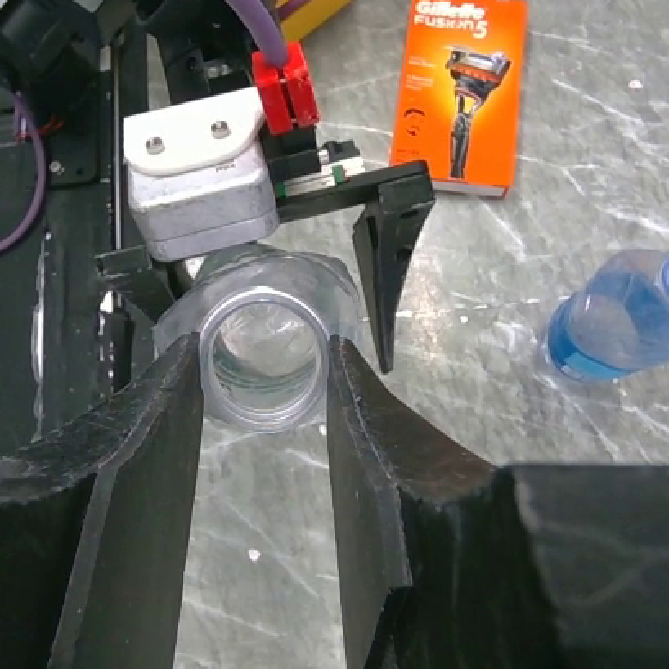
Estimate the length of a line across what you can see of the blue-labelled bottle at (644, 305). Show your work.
Actual size ≈ 6.6 cm
Edge pixels: (626, 250), (663, 362)
Apparent size = sqrt((663 - 626)^2 + (362 - 250)^2) = 118 px
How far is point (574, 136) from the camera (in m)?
0.544
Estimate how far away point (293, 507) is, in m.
0.490
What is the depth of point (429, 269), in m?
0.528
